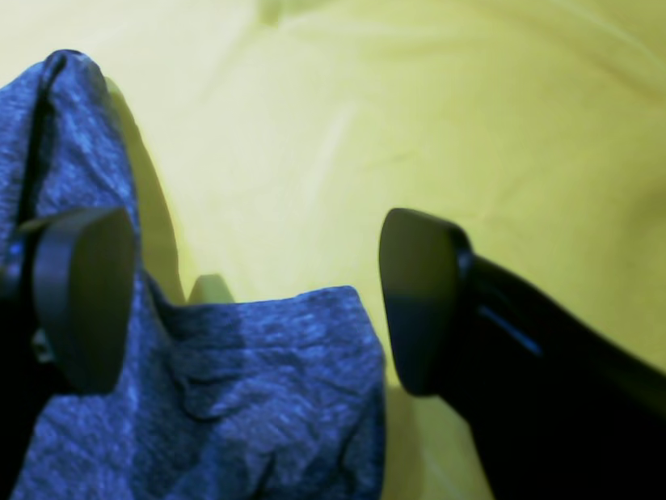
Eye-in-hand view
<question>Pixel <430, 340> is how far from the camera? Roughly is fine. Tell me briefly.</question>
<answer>Maybe 3 inches.</answer>
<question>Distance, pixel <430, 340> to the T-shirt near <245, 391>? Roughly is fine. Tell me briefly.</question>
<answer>Just about 3 inches.</answer>
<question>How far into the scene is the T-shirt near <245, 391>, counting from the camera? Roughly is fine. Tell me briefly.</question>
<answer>6 inches.</answer>
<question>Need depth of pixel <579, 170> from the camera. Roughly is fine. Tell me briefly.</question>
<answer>That's 7 inches.</answer>
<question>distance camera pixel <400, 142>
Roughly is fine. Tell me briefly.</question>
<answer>Approximately 7 inches.</answer>
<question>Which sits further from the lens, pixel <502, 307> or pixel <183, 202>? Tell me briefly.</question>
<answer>Probably pixel <183, 202>.</answer>
